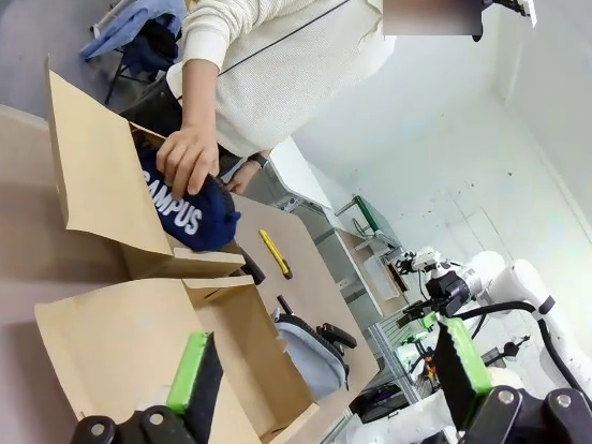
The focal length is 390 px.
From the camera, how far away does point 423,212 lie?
10.887 feet

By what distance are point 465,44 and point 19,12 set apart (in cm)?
319.0

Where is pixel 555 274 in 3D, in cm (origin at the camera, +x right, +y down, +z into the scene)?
(218.9, 42.7, 276.5)

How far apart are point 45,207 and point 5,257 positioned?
107 millimetres

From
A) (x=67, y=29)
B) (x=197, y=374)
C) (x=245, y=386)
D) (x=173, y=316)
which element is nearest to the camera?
(x=197, y=374)

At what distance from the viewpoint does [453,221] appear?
3.203 metres

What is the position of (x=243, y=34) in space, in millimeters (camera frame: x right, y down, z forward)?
(-105, -373, 712)

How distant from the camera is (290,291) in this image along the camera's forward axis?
951 mm

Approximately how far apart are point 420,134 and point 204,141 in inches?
129.54

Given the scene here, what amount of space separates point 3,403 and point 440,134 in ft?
12.043

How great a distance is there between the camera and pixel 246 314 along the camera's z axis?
25.11 inches

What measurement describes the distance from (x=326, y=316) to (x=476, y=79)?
2988 mm

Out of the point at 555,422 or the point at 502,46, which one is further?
the point at 502,46

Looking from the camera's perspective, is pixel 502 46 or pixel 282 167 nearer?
pixel 282 167

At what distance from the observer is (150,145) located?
602mm

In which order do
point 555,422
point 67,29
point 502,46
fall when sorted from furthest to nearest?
point 502,46 → point 67,29 → point 555,422

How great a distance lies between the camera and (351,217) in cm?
250.8

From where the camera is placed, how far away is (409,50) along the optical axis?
8.306 ft

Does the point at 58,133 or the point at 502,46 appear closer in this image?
the point at 58,133

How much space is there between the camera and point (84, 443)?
7.4cm

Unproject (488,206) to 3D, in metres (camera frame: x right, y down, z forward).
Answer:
(1.676, -0.145, 3.111)

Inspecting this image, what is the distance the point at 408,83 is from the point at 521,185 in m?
1.368

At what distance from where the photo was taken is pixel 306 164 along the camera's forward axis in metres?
2.045
